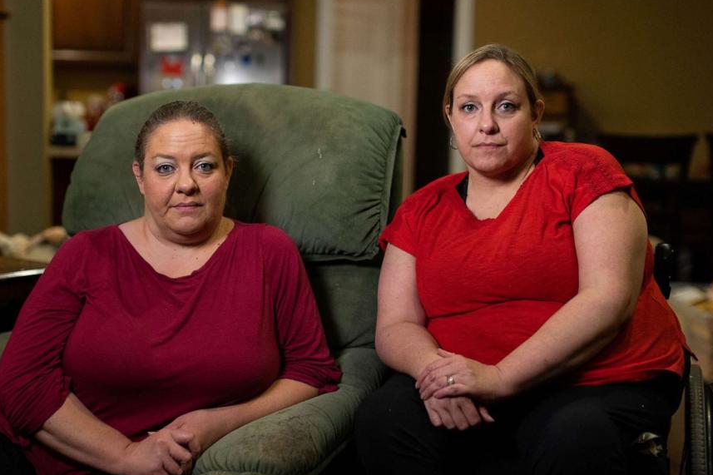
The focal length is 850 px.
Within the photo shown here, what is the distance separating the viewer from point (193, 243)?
161cm

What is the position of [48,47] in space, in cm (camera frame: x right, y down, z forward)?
(-139, -86, 384)

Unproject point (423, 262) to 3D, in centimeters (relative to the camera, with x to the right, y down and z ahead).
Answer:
(13, 5, 161)

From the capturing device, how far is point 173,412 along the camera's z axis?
1.48m

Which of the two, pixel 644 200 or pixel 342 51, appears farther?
pixel 342 51

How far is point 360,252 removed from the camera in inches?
72.0

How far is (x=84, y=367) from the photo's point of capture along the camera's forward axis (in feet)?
4.87

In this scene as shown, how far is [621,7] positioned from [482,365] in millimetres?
6046

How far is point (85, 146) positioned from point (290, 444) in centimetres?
103

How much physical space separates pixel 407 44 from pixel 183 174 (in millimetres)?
5903

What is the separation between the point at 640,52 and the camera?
6852 millimetres

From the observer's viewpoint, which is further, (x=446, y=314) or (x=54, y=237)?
(x=54, y=237)

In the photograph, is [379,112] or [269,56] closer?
[379,112]

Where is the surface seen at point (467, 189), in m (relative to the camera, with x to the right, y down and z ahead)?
(0.22, -0.09, 1.67)

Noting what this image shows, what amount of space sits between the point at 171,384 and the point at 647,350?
82 cm

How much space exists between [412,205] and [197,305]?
46 cm

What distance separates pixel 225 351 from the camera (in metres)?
1.48

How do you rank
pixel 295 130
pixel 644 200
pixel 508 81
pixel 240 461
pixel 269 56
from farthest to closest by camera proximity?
pixel 269 56 > pixel 644 200 > pixel 295 130 > pixel 508 81 > pixel 240 461

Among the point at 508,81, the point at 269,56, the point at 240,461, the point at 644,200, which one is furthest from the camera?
the point at 269,56

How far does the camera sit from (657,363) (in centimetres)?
147

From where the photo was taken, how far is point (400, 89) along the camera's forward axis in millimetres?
7166

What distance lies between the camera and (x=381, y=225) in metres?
1.83

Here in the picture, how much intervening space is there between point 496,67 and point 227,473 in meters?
0.85
